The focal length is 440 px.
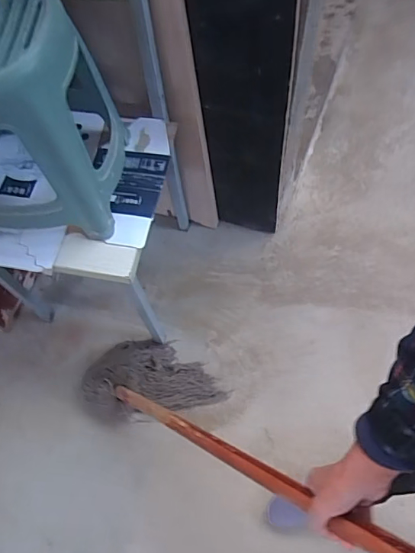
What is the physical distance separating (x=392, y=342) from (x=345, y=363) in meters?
0.135

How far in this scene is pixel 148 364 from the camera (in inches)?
44.20

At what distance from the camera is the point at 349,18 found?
1.744 m

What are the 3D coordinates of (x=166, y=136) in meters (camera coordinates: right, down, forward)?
(-0.087, -0.285, 0.990)

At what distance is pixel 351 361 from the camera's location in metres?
1.135

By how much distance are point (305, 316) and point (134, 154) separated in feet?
1.989

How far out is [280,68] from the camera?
92.1cm

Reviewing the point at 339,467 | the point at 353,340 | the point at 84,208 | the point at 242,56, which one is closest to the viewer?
the point at 339,467

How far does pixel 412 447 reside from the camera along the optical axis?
390mm

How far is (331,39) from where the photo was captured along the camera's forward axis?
168.8cm

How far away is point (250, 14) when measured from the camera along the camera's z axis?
2.772 ft

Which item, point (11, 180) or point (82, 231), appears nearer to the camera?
point (82, 231)

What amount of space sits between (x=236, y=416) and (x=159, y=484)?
25.1 cm

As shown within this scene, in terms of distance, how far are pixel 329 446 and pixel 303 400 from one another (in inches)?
4.97

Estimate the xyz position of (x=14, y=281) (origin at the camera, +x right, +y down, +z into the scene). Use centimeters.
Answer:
(-46.0, 1.8, 105.5)

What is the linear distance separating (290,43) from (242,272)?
22.71 inches

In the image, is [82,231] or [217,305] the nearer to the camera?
[82,231]

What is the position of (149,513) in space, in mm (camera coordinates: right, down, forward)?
(-139, 568, 988)

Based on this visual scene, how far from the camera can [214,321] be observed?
1.225 metres

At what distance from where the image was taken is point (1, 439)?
1073 mm

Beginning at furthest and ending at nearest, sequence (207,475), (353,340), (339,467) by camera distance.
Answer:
(353,340)
(207,475)
(339,467)

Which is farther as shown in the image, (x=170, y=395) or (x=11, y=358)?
(x=11, y=358)

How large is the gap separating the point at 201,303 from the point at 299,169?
0.529 m
